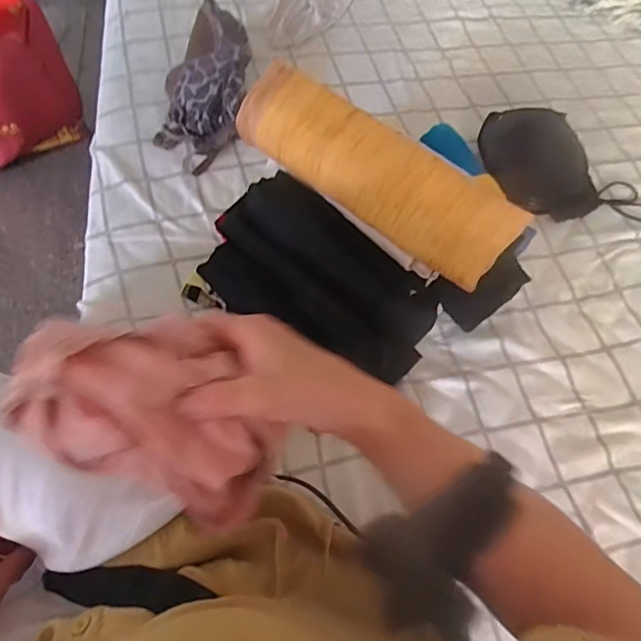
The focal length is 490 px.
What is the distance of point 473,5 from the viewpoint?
0.947 metres

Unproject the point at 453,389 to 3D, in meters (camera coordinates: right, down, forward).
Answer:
(0.154, 0.080, 0.592)

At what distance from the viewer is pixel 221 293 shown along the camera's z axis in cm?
56.1

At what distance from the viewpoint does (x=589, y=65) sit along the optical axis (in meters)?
0.905

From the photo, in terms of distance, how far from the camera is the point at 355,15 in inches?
34.83

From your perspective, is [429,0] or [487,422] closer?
[487,422]

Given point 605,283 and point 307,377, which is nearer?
point 307,377

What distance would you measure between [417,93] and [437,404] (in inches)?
20.69

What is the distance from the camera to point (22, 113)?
1.003 meters

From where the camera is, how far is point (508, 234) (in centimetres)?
46.1

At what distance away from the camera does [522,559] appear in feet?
0.882

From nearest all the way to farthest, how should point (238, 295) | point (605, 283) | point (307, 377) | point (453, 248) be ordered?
point (307, 377) → point (453, 248) → point (238, 295) → point (605, 283)

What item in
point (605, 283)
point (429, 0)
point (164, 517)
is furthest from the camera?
point (429, 0)

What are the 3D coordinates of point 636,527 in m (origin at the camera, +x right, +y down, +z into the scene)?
(0.331, 0.217, 0.543)

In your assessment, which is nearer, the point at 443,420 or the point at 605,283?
the point at 443,420

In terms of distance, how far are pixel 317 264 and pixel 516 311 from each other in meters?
0.294

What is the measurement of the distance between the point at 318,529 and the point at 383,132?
36.7 cm

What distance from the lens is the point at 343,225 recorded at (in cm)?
50.6

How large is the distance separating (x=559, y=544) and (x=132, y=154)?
0.677 metres

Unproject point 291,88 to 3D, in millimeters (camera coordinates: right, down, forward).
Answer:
(-32, -245, 514)

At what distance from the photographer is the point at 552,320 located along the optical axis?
64.8 centimetres

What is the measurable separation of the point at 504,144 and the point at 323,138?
0.369 metres

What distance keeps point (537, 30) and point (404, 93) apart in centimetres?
34.0
